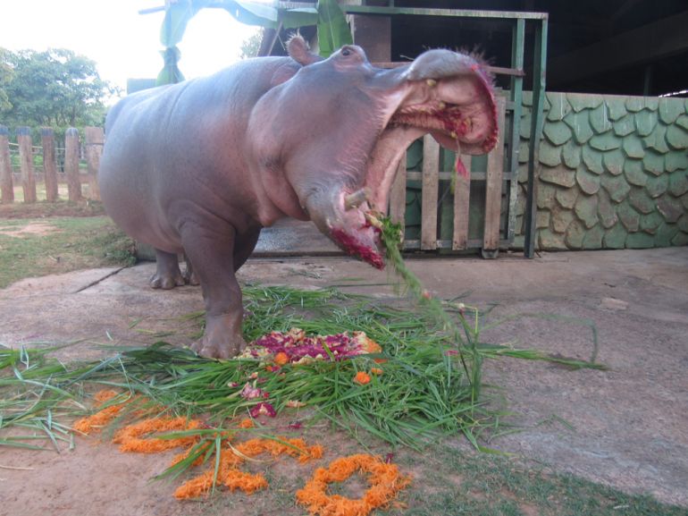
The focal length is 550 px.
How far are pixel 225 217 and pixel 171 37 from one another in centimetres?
219

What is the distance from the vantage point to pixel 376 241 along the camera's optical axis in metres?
1.59

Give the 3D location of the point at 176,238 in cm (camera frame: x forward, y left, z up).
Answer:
(237, 72, 8)

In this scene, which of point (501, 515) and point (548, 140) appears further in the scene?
point (548, 140)

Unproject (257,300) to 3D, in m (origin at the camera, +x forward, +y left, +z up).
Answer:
(3.05, 0.48, -0.23)

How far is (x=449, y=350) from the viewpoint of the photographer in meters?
2.17

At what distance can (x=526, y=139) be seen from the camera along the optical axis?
4.80 m

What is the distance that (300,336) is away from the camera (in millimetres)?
2303

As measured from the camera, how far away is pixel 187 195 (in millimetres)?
2055

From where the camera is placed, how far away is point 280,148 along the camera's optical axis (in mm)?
1745

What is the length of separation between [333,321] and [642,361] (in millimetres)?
1309

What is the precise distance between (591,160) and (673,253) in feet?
3.60

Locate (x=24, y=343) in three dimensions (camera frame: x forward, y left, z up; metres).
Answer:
(2.29, 1.32, -0.36)

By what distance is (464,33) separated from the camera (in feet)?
25.3

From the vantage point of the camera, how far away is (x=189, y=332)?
101 inches

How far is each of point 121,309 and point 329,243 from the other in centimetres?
254

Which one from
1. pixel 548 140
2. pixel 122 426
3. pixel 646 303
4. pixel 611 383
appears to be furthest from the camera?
pixel 548 140

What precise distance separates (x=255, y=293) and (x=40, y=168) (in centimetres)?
1518

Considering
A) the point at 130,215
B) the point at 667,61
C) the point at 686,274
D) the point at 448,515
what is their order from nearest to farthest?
the point at 448,515, the point at 130,215, the point at 686,274, the point at 667,61

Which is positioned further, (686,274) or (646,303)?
(686,274)

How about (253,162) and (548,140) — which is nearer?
(253,162)

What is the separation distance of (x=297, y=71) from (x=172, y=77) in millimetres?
2510

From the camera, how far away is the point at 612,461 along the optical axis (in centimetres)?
147
